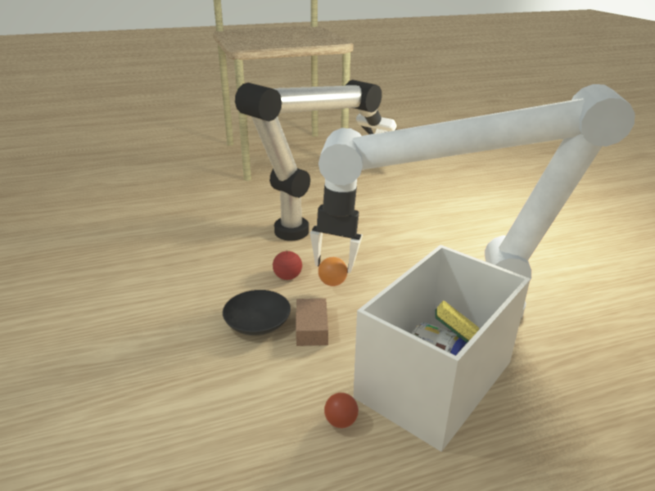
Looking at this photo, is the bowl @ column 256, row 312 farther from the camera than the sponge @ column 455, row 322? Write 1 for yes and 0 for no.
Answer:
1
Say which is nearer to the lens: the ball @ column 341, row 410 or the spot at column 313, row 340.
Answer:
The ball @ column 341, row 410
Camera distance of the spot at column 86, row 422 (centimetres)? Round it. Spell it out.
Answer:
One hundred one centimetres
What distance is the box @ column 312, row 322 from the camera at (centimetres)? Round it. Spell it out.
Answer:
One hundred twenty centimetres
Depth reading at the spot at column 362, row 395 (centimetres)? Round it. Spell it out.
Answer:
One hundred four centimetres
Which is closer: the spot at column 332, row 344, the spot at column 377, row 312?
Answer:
The spot at column 377, row 312
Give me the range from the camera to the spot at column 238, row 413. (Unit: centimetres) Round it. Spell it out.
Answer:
One hundred three centimetres
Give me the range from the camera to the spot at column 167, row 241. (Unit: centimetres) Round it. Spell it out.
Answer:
One hundred fifty-eight centimetres
